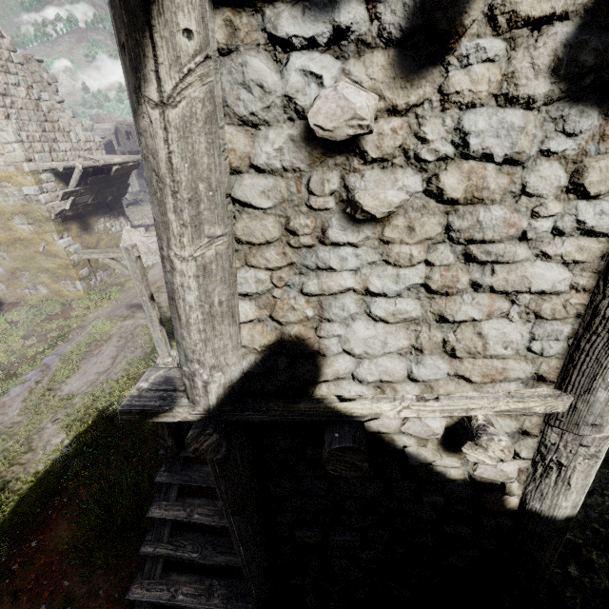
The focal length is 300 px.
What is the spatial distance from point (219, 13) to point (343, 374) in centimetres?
211

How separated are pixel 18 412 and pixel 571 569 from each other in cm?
1377

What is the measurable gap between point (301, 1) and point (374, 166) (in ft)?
2.54

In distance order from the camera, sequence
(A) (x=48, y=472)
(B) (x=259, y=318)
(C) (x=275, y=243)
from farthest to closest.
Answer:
(A) (x=48, y=472) → (B) (x=259, y=318) → (C) (x=275, y=243)

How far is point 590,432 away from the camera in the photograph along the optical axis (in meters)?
2.04

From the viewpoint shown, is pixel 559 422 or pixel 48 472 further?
pixel 48 472

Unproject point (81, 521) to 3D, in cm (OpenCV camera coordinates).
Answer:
(-492, 479, 671)

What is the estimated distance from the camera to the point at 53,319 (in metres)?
14.4

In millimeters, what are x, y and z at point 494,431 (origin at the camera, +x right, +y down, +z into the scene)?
(1270, 850, 2037)

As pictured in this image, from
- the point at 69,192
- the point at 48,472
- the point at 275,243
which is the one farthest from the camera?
the point at 69,192

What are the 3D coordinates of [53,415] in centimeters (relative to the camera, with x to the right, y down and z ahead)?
(-759, 336, 922)

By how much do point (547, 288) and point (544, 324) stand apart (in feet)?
0.81

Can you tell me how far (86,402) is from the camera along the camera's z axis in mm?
9586

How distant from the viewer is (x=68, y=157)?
50.5 ft

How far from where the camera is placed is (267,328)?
2072 millimetres

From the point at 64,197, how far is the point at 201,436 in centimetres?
1637

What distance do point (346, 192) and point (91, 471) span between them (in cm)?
952

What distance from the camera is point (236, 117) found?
1578 mm

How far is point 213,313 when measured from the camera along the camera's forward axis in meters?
1.93

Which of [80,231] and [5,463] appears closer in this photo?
[5,463]

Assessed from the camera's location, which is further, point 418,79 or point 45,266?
point 45,266

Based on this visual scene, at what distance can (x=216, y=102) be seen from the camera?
4.94 feet

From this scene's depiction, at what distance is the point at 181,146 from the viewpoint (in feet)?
4.96
